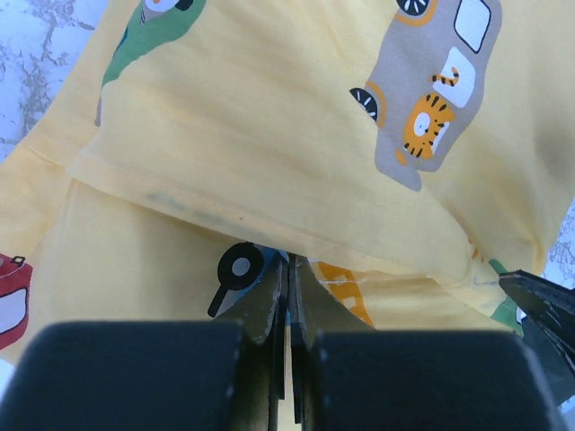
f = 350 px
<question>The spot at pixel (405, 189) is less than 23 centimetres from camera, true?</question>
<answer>yes</answer>
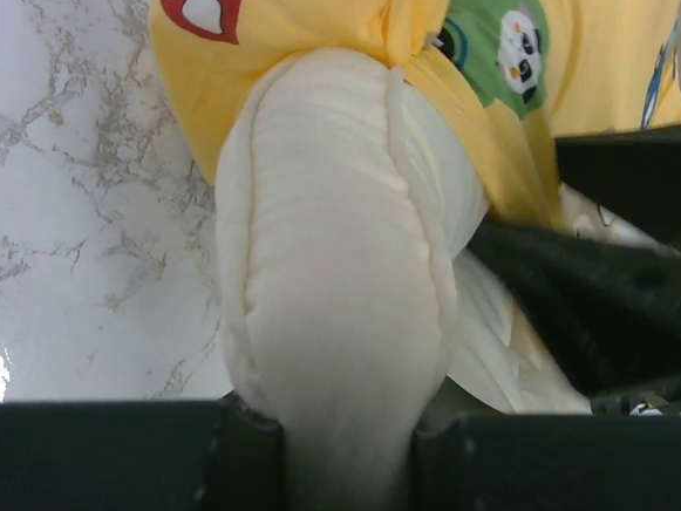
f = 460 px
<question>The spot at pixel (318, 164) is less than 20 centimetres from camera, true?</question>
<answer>yes</answer>
